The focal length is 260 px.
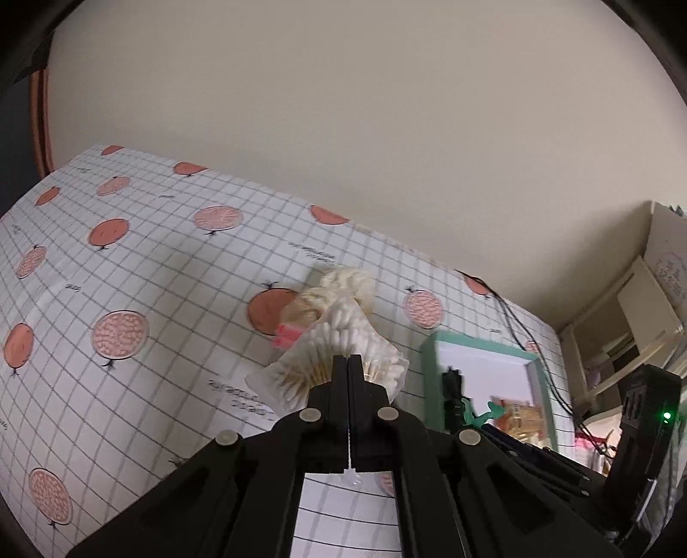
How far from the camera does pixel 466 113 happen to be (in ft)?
0.977

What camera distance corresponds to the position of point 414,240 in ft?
1.578

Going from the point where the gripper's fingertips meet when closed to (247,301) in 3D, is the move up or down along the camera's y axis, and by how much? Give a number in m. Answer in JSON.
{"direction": "up", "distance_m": 0.028}

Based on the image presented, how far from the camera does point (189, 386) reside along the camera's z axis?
201mm

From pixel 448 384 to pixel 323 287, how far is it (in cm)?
17.1

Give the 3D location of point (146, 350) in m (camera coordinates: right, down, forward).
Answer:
(-0.191, 0.053, 0.202)

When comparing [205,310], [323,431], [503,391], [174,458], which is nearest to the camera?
[323,431]

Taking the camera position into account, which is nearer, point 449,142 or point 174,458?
point 174,458

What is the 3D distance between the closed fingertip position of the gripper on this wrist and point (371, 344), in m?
0.024

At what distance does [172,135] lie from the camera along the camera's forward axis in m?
0.404

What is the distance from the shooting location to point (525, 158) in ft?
1.015

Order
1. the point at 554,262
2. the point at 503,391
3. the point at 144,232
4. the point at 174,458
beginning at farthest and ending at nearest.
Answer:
the point at 554,262 > the point at 503,391 > the point at 144,232 > the point at 174,458

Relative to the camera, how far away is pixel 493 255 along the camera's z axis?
1.494 feet

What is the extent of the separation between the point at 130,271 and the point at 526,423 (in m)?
0.529

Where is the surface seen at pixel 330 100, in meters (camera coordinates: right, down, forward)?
(-0.019, -0.313, 0.340)

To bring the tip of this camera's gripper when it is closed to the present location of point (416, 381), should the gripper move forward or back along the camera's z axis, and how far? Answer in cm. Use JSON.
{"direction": "forward", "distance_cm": 15.0}

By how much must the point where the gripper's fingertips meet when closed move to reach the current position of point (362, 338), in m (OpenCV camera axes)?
(0.012, -0.011, 0.016)

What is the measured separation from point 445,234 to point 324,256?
0.246m

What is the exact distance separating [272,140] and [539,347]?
631 millimetres

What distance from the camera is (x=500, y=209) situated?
0.390 metres

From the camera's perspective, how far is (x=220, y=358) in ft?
0.748

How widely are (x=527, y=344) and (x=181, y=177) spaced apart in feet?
2.275

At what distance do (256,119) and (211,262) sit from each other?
289 mm

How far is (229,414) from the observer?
19.9 centimetres

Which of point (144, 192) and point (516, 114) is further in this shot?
point (144, 192)

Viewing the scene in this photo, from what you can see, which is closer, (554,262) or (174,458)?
(174,458)

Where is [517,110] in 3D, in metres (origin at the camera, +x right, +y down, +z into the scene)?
(0.269, -0.284, 0.261)
